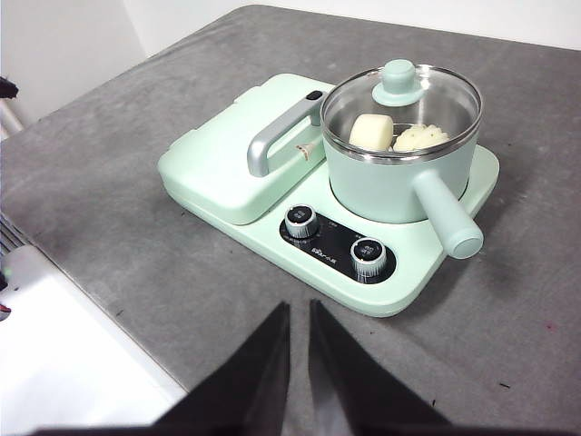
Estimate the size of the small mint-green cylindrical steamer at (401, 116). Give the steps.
True size ≈ 15.6 cm
Edges: (401, 59), (401, 222)
Apparent size = 222 - 59 = 163 px
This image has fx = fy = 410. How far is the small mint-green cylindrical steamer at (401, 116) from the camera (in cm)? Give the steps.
Distance from the camera = focal length · true size / apparent size = 410 · 15.6 / 163 = 39.2 cm
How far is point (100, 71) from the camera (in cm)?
148.7
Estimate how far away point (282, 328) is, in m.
0.102
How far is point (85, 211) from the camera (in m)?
0.605
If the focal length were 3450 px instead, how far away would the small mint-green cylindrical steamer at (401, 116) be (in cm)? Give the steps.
Distance from the camera = focal length · true size / apparent size = 3450 · 15.6 / 163 = 330.2 cm
